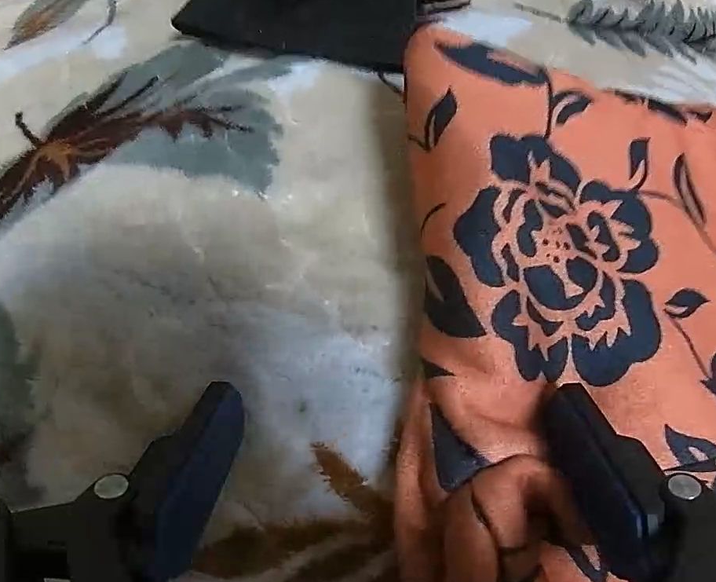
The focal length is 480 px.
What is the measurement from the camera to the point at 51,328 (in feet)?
0.319

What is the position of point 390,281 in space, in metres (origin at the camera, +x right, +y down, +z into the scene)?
(0.010, -0.003, 0.147)

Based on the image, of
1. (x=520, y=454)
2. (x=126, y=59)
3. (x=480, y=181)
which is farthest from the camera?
(x=126, y=59)

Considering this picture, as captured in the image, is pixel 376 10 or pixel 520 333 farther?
pixel 376 10

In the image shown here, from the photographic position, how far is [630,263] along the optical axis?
0.414ft

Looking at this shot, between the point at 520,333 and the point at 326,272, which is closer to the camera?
the point at 520,333

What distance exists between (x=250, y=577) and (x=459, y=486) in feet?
0.181

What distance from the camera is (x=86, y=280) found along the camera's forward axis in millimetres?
105

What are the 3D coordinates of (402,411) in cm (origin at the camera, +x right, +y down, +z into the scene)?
(1.2, 3.3, 12.7)

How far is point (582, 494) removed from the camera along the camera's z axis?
85 mm

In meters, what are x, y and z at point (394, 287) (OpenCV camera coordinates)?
(0.011, -0.001, 0.146)

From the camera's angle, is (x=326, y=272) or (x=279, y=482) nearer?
(x=279, y=482)

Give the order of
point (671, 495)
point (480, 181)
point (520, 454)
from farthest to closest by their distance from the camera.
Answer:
1. point (480, 181)
2. point (520, 454)
3. point (671, 495)

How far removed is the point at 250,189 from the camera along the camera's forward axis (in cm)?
14.5

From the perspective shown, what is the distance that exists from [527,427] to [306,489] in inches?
2.23

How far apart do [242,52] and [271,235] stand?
105 mm

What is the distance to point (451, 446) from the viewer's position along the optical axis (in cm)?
10.4

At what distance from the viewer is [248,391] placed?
121mm

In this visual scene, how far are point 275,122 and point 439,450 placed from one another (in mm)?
122

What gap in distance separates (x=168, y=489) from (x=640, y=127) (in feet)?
0.619

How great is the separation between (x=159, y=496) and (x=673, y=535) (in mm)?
87

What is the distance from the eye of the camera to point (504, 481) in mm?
98

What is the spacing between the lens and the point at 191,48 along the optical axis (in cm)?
19.4
